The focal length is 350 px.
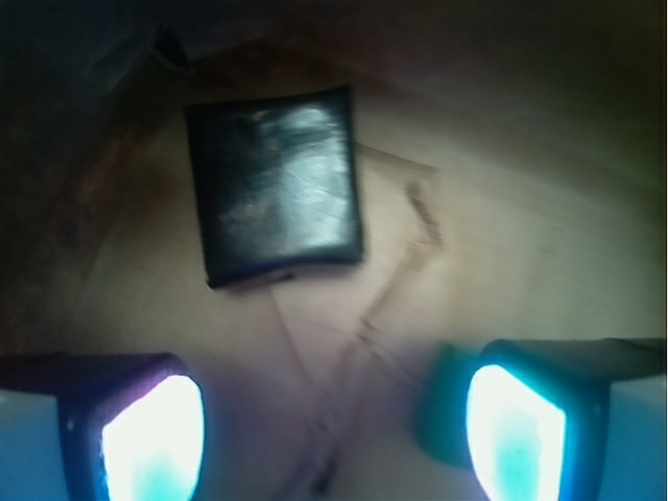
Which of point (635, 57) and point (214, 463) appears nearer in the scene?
point (635, 57)

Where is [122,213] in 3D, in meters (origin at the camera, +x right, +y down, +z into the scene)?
(-0.063, -0.014, 0.109)

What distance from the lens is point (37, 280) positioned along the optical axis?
100 millimetres

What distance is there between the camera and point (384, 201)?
0.349 ft

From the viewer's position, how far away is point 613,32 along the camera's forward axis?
7.3 cm

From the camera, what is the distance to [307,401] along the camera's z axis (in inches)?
3.99

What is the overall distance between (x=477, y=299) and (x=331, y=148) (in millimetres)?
62

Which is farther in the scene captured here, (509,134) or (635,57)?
(509,134)

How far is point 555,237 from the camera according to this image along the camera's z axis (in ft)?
0.337

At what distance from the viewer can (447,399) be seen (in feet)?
0.327

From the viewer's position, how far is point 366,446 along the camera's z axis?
0.099 meters

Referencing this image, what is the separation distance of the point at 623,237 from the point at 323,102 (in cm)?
10.2

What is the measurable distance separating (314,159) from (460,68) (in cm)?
5.3

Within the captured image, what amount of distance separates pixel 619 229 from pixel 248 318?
119 millimetres

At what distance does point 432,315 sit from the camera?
10.3cm

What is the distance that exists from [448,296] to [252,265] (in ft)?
0.194

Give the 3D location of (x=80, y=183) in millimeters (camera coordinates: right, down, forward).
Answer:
(-72, -22, 101)

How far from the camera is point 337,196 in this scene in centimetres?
8.6

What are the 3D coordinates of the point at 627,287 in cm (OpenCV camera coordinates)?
(9.7, 1.0, 10.0)

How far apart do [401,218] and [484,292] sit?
34 mm
